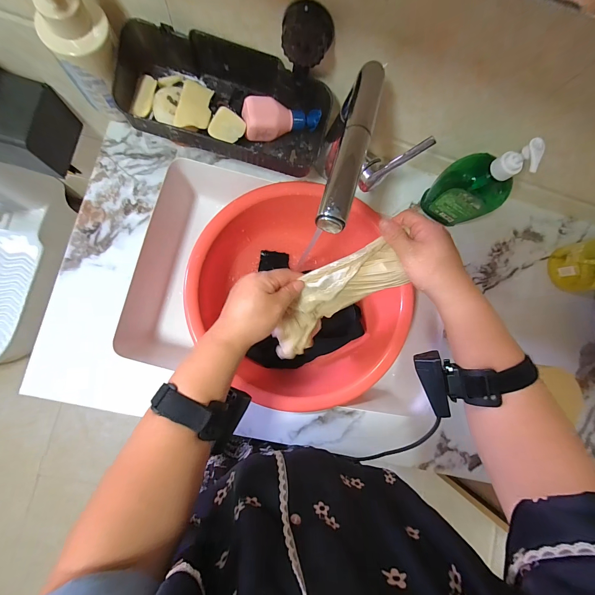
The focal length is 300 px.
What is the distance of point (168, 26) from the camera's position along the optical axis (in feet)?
1.157

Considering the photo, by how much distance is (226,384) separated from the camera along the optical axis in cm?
30.1

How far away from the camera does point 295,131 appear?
43.7 cm

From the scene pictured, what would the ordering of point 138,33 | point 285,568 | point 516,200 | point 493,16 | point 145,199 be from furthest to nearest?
point 516,200 → point 145,199 → point 138,33 → point 493,16 → point 285,568

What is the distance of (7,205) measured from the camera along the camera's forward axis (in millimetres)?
870

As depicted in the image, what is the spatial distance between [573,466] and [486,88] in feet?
1.341

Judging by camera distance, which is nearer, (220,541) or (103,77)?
(220,541)

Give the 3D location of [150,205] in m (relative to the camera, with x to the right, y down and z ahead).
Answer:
(-0.222, -0.139, 0.453)

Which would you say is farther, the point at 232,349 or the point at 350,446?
the point at 350,446

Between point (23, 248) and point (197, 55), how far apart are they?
0.971 metres

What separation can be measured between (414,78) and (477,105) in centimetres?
9.2

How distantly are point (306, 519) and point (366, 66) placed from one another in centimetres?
45.6

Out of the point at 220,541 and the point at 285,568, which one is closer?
the point at 285,568

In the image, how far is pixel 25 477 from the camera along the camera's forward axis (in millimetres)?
1293

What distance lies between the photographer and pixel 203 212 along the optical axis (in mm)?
561

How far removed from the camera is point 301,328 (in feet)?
1.371

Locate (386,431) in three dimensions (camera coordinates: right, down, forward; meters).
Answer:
(0.142, 0.214, 0.479)

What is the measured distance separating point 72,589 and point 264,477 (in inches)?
6.50

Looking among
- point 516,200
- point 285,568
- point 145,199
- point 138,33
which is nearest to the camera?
point 285,568

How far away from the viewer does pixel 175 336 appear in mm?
561

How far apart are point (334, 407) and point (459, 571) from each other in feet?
0.818

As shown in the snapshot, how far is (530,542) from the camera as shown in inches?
9.70

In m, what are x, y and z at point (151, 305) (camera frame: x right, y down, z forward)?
(-0.246, 0.013, 0.505)
